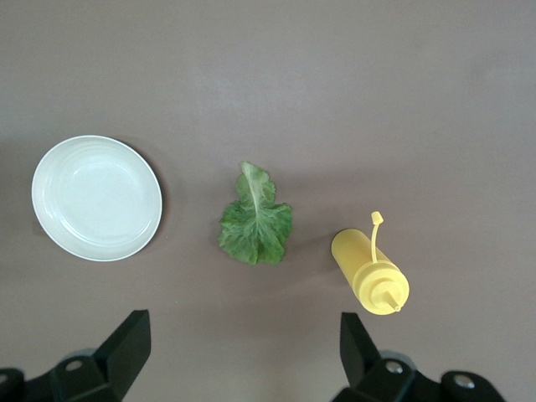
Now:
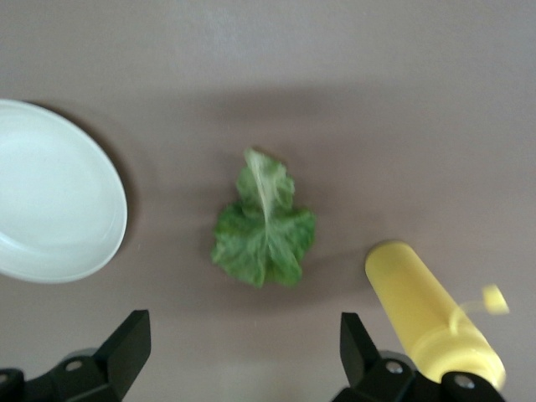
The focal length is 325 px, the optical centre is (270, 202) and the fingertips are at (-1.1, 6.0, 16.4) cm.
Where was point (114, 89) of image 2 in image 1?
[158, 127]
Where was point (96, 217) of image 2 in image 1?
[139, 214]
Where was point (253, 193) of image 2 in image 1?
[247, 193]
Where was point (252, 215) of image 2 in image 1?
[247, 209]
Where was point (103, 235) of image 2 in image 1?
[142, 228]
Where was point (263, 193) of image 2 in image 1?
[253, 191]
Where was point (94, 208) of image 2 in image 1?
[138, 208]
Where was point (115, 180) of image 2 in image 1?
[155, 185]
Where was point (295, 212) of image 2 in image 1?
[276, 206]
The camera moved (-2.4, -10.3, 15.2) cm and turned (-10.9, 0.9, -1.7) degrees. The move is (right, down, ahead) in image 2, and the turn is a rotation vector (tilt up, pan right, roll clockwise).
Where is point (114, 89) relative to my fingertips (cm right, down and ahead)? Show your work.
Match in image 1: (158, 127)
Lens distortion: small
With the camera's turn undone = (158, 127) rotated by (10.9, -0.9, 1.7) degrees = (148, 54)
Shift in y = 54 - 89 = -35 px
Pixels from centre = 54 - 202 = -148 px
Depth = (focal length * move down - pixels from centre * move ahead) / shift = (325 * (-10.3) - (-148) * 15.2) / (-35) = (-3347.5 - (-2249.6)) / (-35) = -1097.9 / (-35) = 31.4 cm
Right of the camera ~ -15.2 cm
Down from the camera ~ -11.1 cm
From the fingertips = (right, down, depth) - fingertips = (-15.2, -11.1, 31.4) - (-1.1, 6.0, 16.4) = (-14.1, -17.1, 15.0) cm
Is that point where the fingertips would close? no
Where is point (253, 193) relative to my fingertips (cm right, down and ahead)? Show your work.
Match in image 1: (247, 193)
Lens distortion: small
With the camera's turn undone = (247, 193) rotated by (10.9, -0.9, 1.7) degrees = (242, 129)
Shift in y = 129 - 193 = -64 px
Pixels from centre = 129 - 202 = -73 px
Depth = (focal length * move down - pixels from centre * move ahead) / shift = (325 * (-10.3) - (-73) * 15.2) / (-64) = (-3347.5 - (-1109.6)) / (-64) = -2237.9 / (-64) = 35.0 cm
Right of the camera = (x - centre x) * depth / focal length = (253 - 270) * 35.0 / 325 = -1.8 cm
Down from the camera = (y - centre y) * depth / focal length = (193 - 202) * 35.0 / 325 = -1.0 cm
From the fingertips = (right, down, depth) - fingertips = (-1.8, -1.0, 35.0) - (-1.1, 6.0, 16.4) = (-0.7, -7.0, 18.6) cm
Is that point where the fingertips would close? no
